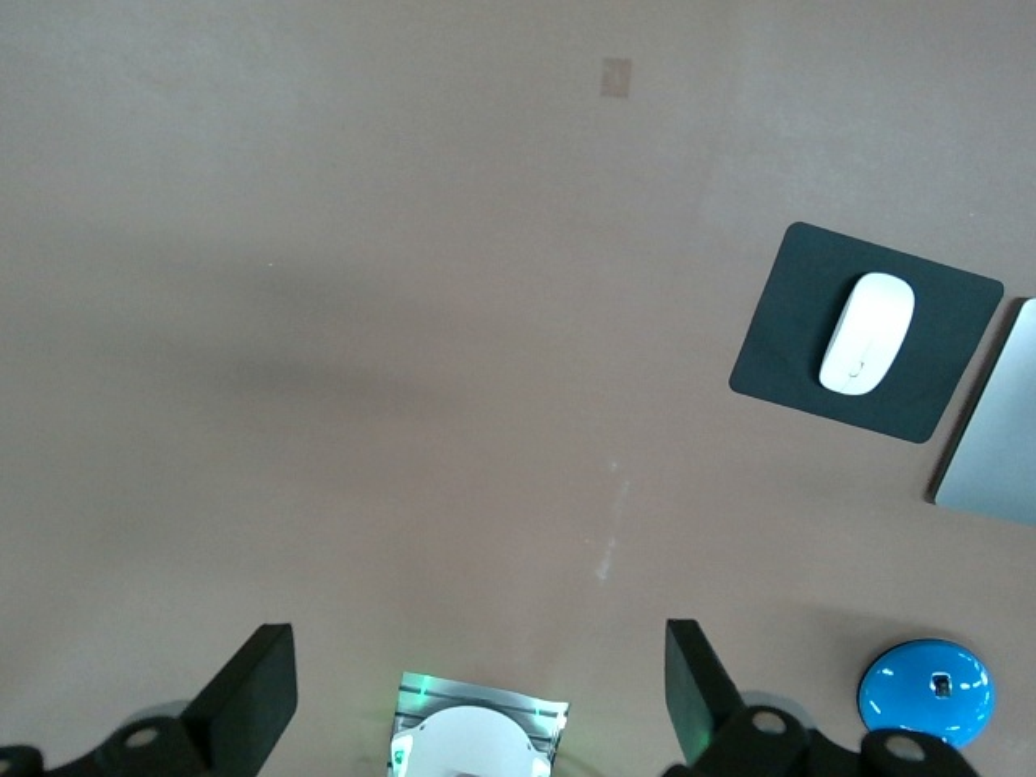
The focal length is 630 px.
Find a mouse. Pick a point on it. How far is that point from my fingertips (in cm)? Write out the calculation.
Where the fingertips would meet: at (483, 632), depth ≈ 16.4 cm
Mouse: at (866, 332), depth ≈ 54.5 cm
Forward = object depth − fingertip depth = 54.5 − 16.4 = 38.1 cm
Right of the fingertips ≈ 31.1 cm
Down from the fingertips ≈ -11.7 cm
Distance = √(forward² + right² + down²) = √(38.1² + 31.1² + (-11.7)²) = 50.6 cm
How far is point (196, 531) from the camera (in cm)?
66.3
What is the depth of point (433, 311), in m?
0.583
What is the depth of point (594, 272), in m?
0.567
